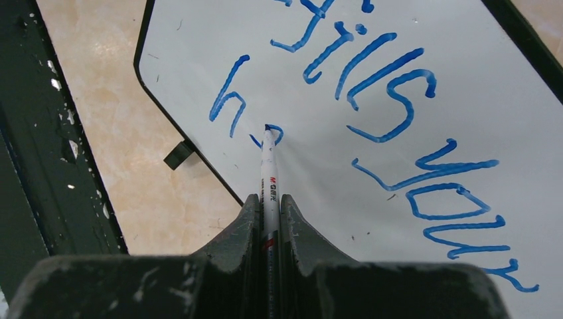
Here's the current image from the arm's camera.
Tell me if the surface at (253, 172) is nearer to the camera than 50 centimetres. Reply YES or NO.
YES
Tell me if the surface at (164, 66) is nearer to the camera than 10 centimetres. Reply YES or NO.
NO
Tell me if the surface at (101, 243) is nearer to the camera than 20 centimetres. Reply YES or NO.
NO
